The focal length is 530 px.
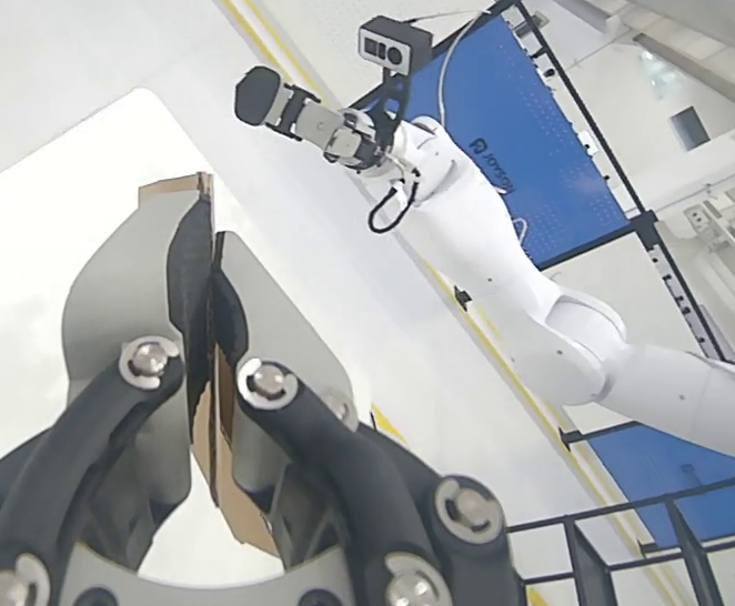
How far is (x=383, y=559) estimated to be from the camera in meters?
0.071

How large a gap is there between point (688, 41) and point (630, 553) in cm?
530.1

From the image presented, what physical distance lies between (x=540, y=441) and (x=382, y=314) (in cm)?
177.8

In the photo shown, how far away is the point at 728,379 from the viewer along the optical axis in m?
0.648

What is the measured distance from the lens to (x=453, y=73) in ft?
9.827

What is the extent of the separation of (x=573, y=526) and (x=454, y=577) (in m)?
2.389

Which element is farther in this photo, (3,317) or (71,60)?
(71,60)

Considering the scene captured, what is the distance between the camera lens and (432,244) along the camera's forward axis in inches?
26.09

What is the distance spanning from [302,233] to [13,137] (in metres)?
1.369

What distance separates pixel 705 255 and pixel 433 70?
3.935 metres

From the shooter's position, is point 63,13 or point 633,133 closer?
point 63,13

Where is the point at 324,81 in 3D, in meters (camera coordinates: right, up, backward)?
(-0.225, 1.304, -3.080)

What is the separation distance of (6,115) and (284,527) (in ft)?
4.803

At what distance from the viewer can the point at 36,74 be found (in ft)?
4.213

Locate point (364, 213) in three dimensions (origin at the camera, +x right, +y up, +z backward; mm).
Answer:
(-11, 512, -3138)

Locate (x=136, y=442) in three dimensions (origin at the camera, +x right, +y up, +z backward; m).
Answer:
(-0.035, -0.022, -0.078)

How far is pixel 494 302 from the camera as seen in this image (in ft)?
2.260

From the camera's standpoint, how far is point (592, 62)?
6250 millimetres

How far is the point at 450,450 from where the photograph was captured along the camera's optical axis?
8.978 ft

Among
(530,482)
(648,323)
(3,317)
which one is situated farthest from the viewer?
(648,323)

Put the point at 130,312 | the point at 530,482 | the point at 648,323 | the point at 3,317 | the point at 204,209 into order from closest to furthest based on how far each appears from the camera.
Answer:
the point at 130,312
the point at 204,209
the point at 3,317
the point at 530,482
the point at 648,323

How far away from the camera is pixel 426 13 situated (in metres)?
2.809

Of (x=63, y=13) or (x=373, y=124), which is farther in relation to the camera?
(x=63, y=13)
